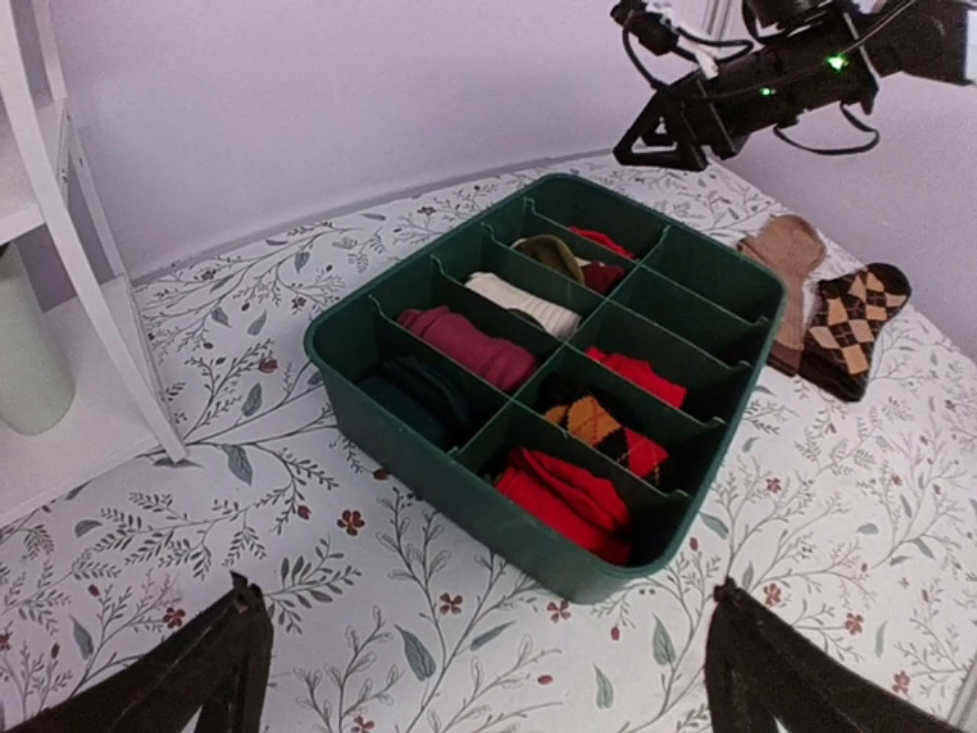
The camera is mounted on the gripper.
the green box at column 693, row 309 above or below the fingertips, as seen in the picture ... Above.
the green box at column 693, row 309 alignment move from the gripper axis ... Right by 161 millimeters, down by 41 millimeters.
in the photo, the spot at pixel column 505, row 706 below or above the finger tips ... Below.
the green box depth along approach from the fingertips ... 297 millimeters.
